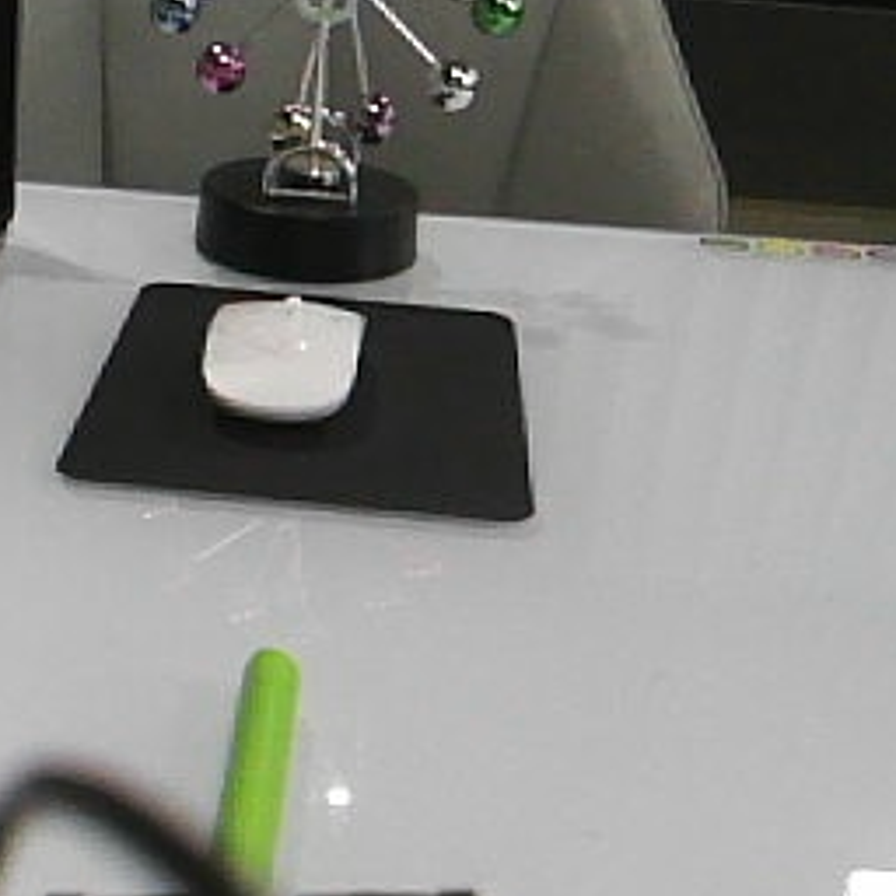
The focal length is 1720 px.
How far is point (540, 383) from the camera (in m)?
0.688
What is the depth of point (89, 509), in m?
0.565
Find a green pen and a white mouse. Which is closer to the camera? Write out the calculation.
Green pen: at (250, 827), depth ≈ 39.9 cm
White mouse: at (281, 358), depth ≈ 63.3 cm
Comparison: 39.9 < 63.3
Answer: green pen
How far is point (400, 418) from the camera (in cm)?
64.4
